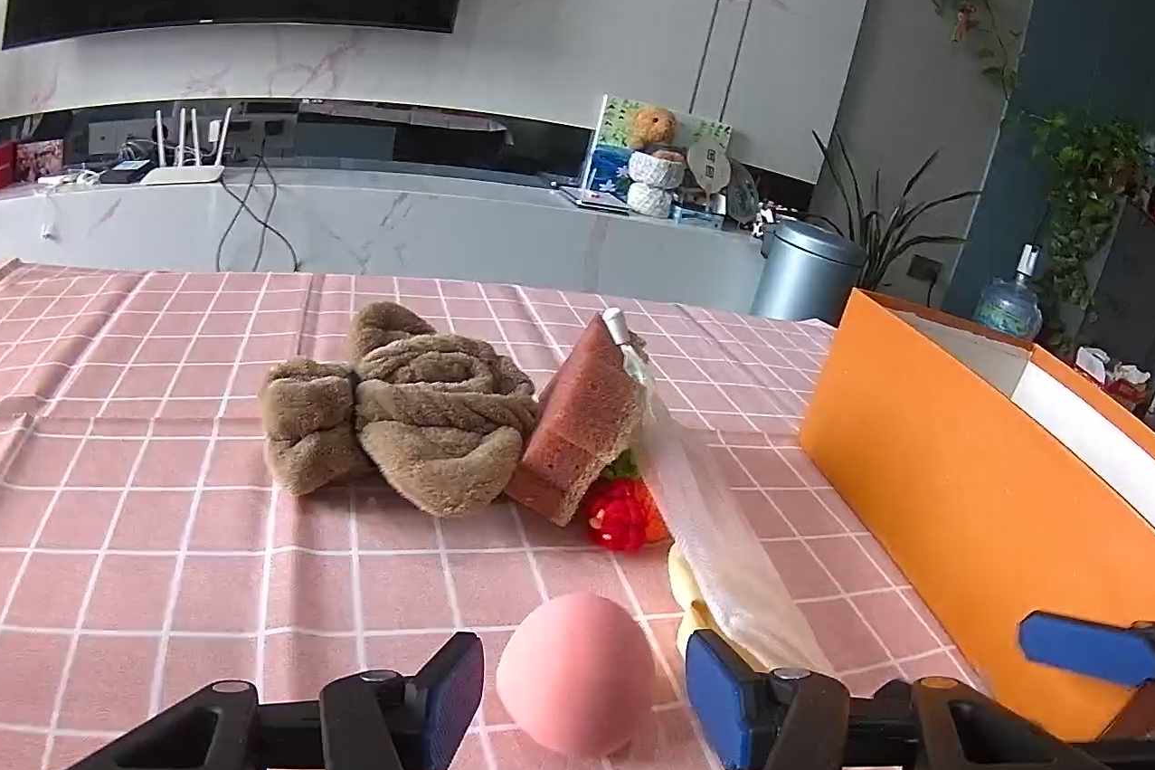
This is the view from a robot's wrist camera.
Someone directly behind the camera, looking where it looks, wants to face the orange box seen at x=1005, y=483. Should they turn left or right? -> right
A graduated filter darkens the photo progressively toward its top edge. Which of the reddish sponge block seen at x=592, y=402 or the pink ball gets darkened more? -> the reddish sponge block
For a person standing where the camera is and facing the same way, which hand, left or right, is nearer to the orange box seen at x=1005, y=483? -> right
